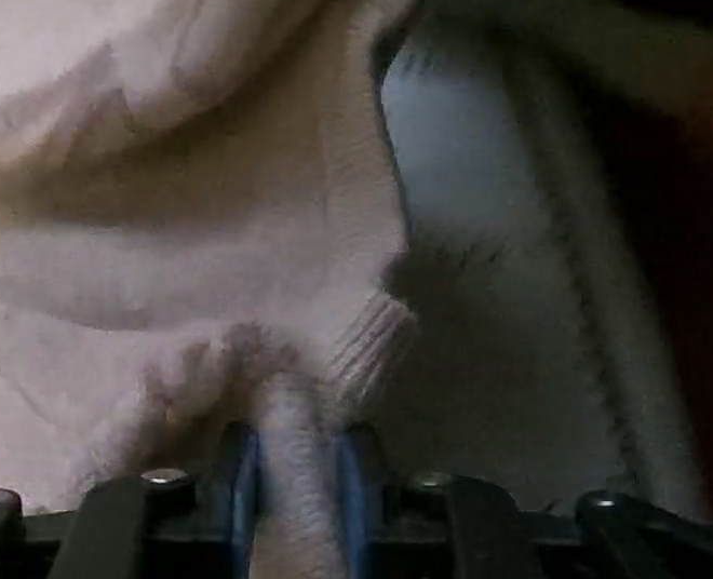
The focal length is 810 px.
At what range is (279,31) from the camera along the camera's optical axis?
223 mm

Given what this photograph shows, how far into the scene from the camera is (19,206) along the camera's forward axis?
23.8 cm

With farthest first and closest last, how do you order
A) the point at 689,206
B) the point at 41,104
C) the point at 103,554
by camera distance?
1. the point at 689,206
2. the point at 41,104
3. the point at 103,554

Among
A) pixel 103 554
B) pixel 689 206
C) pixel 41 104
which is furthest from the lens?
pixel 689 206

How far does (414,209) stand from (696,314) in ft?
0.42

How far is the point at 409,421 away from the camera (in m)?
0.27

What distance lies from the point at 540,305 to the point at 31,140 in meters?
0.19

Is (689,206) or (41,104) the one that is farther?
(689,206)

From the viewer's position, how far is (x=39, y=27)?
27.4cm

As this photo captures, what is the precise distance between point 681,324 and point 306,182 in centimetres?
17.6

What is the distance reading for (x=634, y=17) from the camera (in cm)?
33.4

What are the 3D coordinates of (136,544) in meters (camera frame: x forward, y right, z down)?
(0.084, -0.024, 0.029)

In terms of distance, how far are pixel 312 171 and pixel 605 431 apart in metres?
0.15

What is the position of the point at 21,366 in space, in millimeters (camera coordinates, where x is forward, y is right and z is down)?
(200, -89, 21)

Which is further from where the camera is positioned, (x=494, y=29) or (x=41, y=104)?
(x=494, y=29)

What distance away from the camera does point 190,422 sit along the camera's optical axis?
15.4 cm

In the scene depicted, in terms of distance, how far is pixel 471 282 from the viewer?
11.72 inches

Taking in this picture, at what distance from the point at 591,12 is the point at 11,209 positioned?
25.8 centimetres

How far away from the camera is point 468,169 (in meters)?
0.32

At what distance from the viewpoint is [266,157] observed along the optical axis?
0.23 meters

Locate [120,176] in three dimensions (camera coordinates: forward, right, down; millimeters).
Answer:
(239, -72, -35)

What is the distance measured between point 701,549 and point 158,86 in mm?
193
